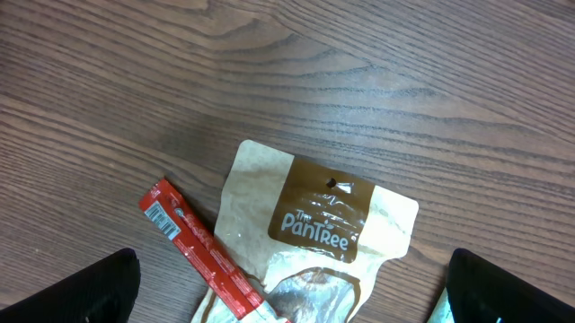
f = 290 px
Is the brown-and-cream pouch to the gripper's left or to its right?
right
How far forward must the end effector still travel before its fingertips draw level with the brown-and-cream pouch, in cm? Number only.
10.6
